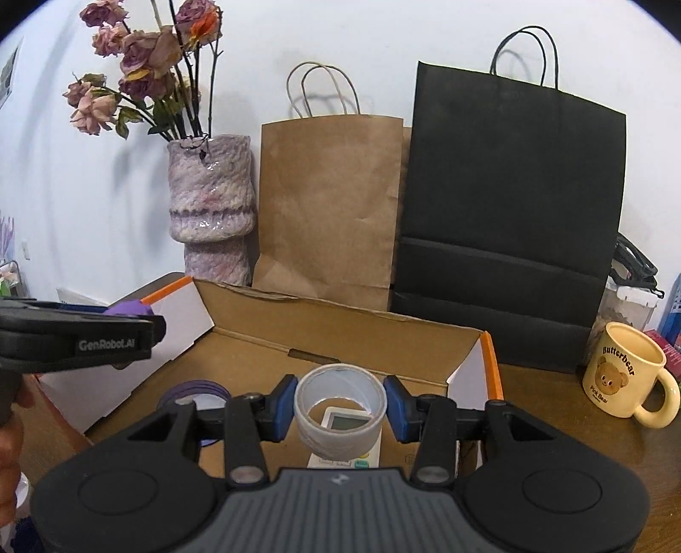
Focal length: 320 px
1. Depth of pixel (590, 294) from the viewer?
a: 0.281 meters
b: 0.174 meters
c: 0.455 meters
a: 0.281 meters
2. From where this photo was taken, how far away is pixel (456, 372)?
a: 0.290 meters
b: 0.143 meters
a: 0.290 meters
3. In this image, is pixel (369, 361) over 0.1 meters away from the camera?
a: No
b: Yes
b: Yes
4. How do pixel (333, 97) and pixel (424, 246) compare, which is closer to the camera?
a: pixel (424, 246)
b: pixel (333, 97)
a: pixel (424, 246)
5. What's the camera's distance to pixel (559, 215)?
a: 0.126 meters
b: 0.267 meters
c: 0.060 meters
b: 0.267 meters
